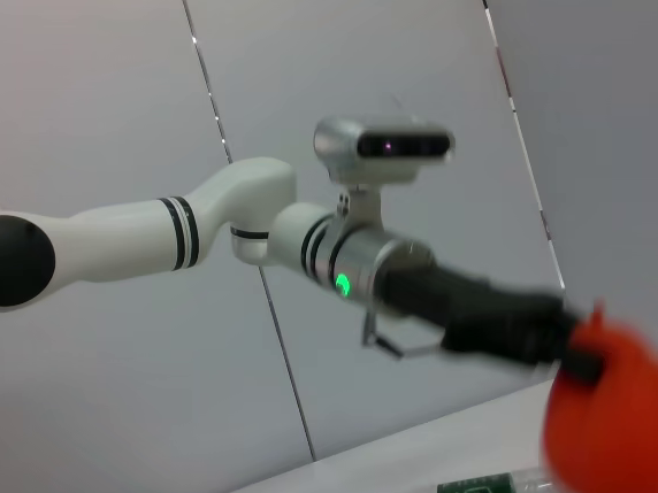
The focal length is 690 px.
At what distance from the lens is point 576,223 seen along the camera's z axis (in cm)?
93.9

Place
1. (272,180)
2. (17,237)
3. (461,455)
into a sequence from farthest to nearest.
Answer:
(461,455) → (272,180) → (17,237)

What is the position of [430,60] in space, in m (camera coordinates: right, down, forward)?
(0.140, -0.257, 0.971)

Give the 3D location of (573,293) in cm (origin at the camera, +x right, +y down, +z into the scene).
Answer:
(34.5, 6.7, 98.9)

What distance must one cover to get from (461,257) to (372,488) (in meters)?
0.36

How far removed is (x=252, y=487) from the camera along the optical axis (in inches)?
34.36

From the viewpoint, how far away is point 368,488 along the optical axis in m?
0.75

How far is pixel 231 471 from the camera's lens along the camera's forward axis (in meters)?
0.89

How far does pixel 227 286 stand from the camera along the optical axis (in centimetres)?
90.1

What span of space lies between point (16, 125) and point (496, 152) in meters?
0.63

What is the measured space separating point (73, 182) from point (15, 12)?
214 millimetres

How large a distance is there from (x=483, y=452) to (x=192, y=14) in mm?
639

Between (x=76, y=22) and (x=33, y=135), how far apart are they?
0.15 metres

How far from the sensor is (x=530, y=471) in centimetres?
52.8

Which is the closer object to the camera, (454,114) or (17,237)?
(17,237)

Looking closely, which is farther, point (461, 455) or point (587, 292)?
point (587, 292)

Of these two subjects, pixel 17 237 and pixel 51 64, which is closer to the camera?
pixel 17 237

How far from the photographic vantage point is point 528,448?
744 millimetres

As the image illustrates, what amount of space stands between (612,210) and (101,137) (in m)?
0.64

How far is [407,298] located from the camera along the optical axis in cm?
48.5

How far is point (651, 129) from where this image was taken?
774 millimetres

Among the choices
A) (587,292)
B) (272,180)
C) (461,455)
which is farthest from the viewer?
(587,292)

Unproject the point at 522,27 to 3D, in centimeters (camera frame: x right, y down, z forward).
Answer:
(25.6, -29.0, 93.5)
